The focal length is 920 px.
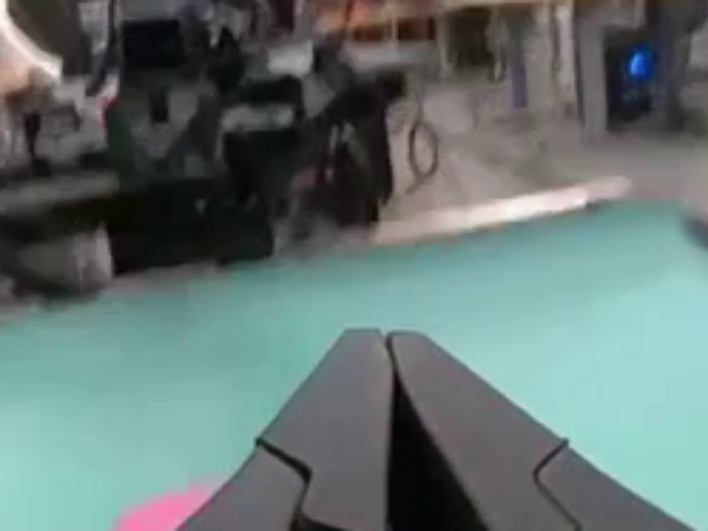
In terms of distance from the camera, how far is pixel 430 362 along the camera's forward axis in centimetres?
9.5

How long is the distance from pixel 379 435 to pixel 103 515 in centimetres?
44.4

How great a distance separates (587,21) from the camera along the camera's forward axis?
4419 millimetres

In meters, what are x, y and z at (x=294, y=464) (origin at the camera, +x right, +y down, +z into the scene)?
(-0.005, 0.015, 0.071)

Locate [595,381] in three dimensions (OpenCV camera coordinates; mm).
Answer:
(143, 69, 566)

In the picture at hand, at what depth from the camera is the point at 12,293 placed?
809 mm

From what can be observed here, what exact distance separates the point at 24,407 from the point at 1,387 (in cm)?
4.3

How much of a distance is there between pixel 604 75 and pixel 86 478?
14.282 ft

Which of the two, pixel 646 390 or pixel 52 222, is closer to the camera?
pixel 646 390

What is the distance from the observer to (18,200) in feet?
2.535

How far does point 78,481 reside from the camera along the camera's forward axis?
0.518 meters

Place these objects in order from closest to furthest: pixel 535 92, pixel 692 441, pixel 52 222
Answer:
pixel 692 441 → pixel 52 222 → pixel 535 92

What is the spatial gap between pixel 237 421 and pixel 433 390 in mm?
491

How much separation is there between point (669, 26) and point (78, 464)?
14.607 feet

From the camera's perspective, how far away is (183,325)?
0.717 metres

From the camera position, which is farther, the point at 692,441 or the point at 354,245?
the point at 354,245

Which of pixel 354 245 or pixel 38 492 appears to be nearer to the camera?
pixel 38 492

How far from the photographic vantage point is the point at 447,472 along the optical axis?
0.073 meters

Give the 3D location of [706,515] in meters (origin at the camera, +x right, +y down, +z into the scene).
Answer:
(0.160, 0.114, 0.439)

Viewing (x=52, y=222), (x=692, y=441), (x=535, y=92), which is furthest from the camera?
(x=535, y=92)

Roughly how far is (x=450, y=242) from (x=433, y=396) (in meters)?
0.752

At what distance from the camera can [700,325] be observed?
620mm

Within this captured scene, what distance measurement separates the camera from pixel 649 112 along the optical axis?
4606mm
